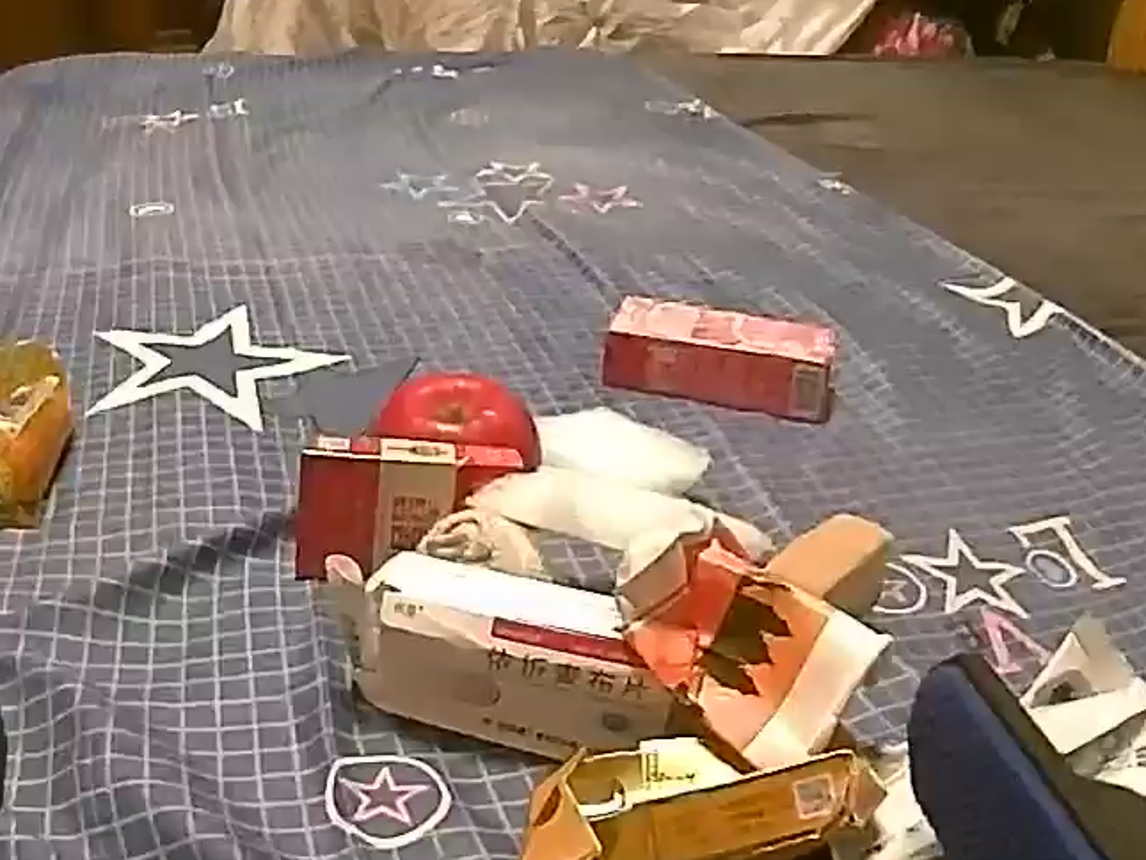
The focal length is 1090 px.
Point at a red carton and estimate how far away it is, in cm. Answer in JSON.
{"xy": [382, 494], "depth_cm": 41.1}
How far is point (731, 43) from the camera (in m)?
1.602
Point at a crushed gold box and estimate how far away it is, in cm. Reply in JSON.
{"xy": [684, 832], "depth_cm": 27.9}
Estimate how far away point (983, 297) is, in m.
0.715
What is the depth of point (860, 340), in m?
0.645
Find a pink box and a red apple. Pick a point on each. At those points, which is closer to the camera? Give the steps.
Pink box: pixel (720, 358), depth ≈ 56.7 cm
Red apple: pixel (453, 411), depth ≈ 45.0 cm
Compare the depths: 45.0 < 56.7
Closer: red apple
